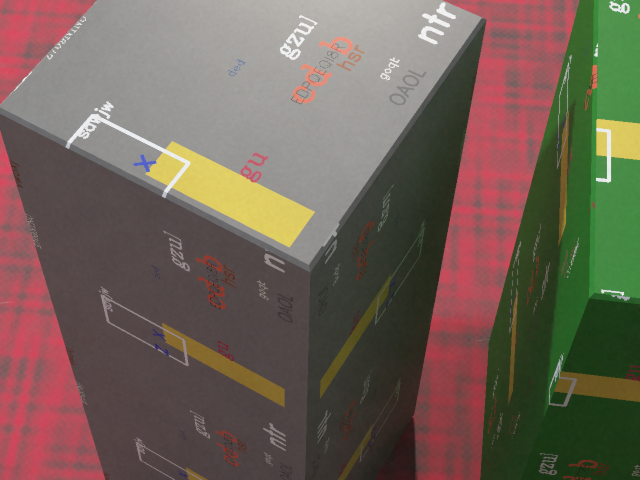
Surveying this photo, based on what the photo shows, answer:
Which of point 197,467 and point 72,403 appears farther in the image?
point 72,403

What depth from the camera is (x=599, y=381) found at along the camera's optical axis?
265mm

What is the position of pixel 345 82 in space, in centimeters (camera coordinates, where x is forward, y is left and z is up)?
(25.9, -0.5, 3.1)

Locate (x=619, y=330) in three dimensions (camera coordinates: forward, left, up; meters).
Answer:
(0.247, -0.056, -0.017)

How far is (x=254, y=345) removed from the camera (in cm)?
27.3

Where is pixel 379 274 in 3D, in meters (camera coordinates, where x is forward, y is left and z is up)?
(0.288, -0.013, -0.008)

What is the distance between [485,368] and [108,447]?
0.131m

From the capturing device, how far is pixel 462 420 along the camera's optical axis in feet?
1.402

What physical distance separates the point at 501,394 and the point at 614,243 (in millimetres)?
141

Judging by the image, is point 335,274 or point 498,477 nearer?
point 335,274

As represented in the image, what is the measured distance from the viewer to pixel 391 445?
0.414 meters

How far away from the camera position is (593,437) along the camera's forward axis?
28.6 centimetres

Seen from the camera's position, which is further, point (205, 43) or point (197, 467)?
point (197, 467)

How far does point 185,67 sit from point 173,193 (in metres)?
0.030

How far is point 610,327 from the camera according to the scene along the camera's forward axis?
0.247 m

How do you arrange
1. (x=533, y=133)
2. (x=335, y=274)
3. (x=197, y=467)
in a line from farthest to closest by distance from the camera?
(x=533, y=133)
(x=197, y=467)
(x=335, y=274)

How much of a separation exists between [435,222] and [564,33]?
8.93 inches

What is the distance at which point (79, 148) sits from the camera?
0.818 ft

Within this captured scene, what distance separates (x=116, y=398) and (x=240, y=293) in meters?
0.100

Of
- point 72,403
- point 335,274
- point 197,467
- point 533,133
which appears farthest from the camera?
point 533,133

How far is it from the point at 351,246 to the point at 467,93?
2.04 inches

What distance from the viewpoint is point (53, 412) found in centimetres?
42.6

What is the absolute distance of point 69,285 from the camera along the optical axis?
30.2cm
